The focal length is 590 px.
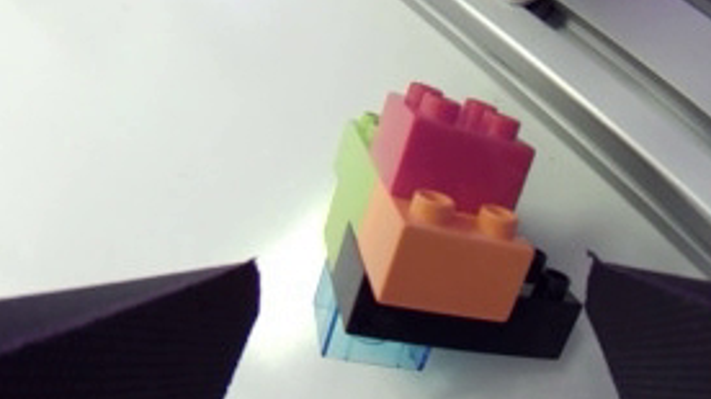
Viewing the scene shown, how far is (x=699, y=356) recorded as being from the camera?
0.237 feet

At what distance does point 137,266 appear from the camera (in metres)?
0.250

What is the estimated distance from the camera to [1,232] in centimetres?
29.8

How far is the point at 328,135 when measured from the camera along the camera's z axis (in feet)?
0.790

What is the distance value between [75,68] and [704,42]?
1.106 feet

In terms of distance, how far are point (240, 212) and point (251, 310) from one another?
0.431ft

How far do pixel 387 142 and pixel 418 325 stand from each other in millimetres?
47

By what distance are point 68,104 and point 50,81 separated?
0.037 metres

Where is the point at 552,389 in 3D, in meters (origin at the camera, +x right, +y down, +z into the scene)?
(0.060, 0.062, 0.171)

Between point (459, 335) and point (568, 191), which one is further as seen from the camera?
point (568, 191)

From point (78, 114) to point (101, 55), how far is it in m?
0.042

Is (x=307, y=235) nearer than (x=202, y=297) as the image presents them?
No

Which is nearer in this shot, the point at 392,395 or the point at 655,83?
the point at 655,83

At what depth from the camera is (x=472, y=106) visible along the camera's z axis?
13.7 centimetres

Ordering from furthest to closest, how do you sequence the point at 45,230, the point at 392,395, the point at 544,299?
the point at 45,230 → the point at 392,395 → the point at 544,299

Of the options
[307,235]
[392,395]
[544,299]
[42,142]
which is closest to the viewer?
[544,299]

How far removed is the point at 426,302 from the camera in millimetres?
126

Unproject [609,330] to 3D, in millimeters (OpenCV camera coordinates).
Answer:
(48, 27, 105)

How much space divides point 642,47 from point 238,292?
13.8 cm

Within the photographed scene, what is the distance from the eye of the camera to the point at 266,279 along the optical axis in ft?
0.735

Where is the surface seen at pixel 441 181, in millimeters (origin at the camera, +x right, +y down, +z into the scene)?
(19, -4, 132)

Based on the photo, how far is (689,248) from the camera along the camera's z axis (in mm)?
162

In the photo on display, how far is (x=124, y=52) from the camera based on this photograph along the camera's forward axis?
31.7 cm
